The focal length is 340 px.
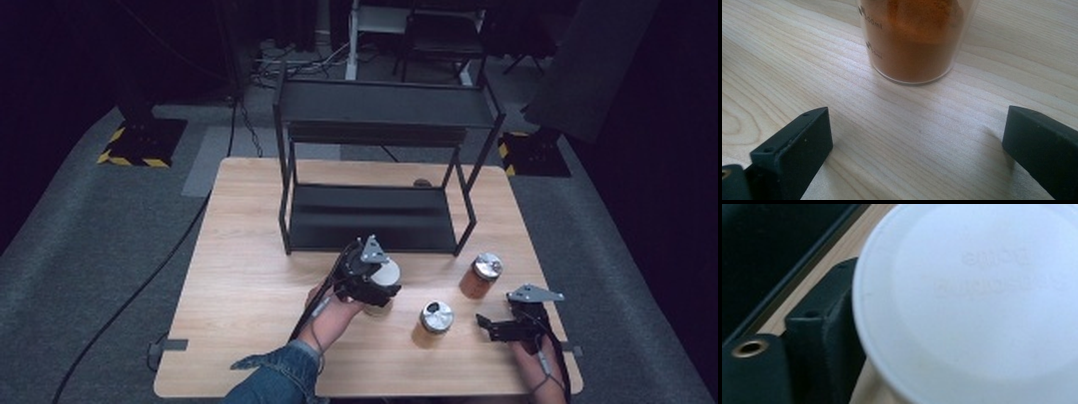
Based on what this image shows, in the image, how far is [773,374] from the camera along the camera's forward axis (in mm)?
70

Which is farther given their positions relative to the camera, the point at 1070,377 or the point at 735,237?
the point at 735,237

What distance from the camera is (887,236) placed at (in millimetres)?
88

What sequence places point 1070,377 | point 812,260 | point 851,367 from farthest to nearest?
point 812,260, point 851,367, point 1070,377

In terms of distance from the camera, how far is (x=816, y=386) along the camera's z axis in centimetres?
8.4

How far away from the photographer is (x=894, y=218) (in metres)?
0.090

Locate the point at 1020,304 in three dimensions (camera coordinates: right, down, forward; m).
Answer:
(0.028, 0.000, 0.077)

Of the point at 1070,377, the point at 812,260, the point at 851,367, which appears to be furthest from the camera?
the point at 812,260

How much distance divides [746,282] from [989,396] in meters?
0.213

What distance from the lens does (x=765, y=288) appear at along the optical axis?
0.241m

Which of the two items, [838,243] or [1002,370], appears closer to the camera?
[1002,370]

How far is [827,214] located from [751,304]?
0.278 ft

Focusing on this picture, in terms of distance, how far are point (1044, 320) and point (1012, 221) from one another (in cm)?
2.8

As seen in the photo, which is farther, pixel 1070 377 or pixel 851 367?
pixel 851 367

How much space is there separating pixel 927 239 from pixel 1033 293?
0.097ft

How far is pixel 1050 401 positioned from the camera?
0.067 metres

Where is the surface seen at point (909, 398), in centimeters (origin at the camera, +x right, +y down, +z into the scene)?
(0.2, 1.9, 7.1)

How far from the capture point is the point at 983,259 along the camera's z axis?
83mm

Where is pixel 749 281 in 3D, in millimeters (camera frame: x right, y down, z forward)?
(-99, -16, 244)

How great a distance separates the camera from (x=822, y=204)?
269 mm

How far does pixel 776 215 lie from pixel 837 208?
0.045 meters

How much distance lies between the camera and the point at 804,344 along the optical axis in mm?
81
